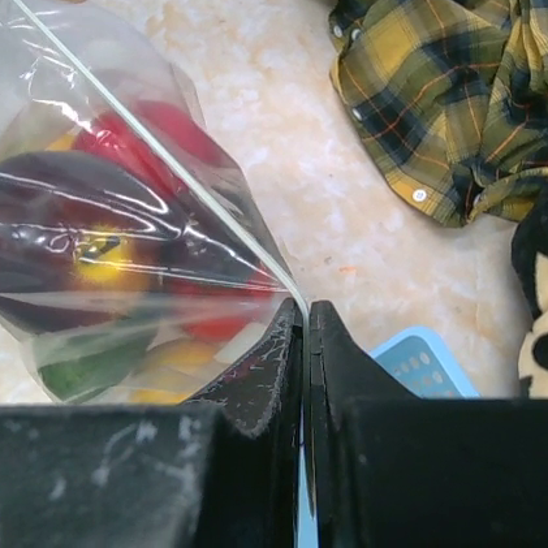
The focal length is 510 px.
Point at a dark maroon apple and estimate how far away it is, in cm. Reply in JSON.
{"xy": [56, 236], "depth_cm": 17.4}
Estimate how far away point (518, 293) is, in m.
0.468
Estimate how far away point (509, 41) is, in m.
0.505
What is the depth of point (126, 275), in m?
0.176
